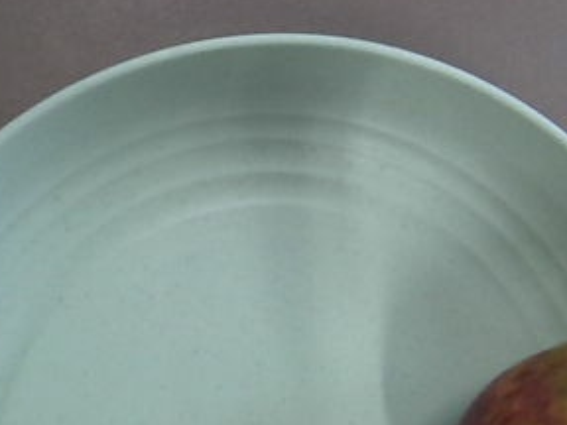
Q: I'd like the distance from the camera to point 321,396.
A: Approx. 24.5 cm.
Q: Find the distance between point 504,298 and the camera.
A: Approx. 25.7 cm.
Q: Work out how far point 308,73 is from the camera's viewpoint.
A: Approx. 23.2 cm.
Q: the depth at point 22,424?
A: Approx. 22.4 cm.
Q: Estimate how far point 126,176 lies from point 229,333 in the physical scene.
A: Approx. 5.0 cm.
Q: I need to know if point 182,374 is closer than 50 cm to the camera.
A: Yes.
